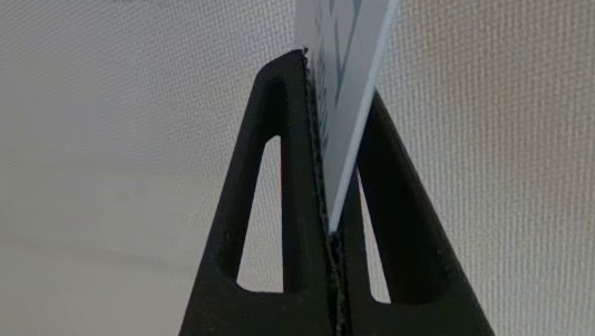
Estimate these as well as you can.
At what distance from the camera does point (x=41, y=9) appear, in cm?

20.4 cm, roughly.

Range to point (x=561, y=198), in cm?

It's 14.3 cm away.

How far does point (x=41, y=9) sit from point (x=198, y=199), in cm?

I'd say 7.3 cm.

